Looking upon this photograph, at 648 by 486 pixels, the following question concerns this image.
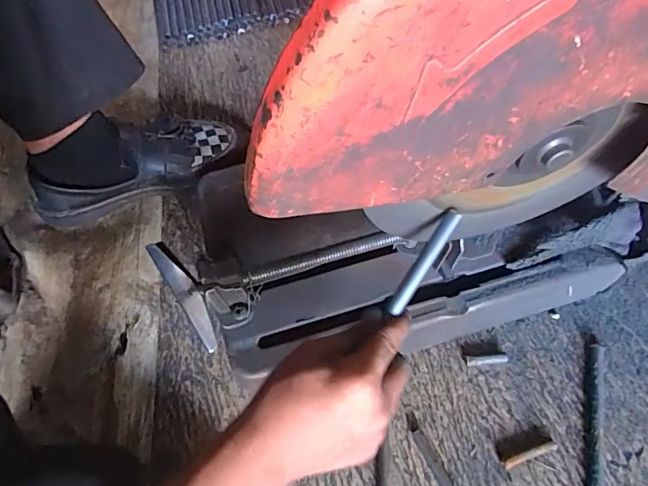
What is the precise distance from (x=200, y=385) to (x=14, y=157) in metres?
0.426

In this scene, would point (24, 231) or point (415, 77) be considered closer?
point (415, 77)

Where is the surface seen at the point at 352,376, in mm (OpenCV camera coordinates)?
(17, 81, 288)

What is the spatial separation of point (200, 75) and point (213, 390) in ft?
1.553

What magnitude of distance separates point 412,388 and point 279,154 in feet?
1.250

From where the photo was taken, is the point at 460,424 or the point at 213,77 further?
the point at 213,77

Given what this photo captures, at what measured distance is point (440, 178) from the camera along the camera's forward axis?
9.73 inches

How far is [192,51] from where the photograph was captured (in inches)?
29.66

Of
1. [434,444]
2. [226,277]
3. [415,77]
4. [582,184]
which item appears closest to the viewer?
[415,77]

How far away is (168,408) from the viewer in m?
0.513

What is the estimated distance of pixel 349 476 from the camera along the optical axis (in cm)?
47.7

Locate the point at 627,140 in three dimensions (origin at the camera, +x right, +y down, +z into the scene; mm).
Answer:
(210, -71, 325)

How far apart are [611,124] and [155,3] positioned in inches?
29.34

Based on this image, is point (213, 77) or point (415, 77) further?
point (213, 77)

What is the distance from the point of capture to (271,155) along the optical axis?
0.210 m

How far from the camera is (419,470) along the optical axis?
477mm

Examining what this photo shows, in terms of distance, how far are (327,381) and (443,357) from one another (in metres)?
0.273

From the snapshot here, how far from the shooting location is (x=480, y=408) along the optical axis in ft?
1.643

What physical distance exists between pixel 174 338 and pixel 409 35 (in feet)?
1.542

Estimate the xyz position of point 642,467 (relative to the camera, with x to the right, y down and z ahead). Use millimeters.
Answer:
(319, 224, 468)

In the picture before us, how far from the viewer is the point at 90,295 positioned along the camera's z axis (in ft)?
1.830

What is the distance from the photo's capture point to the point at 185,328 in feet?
1.828

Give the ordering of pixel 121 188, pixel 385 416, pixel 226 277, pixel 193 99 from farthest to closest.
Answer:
pixel 193 99
pixel 121 188
pixel 226 277
pixel 385 416
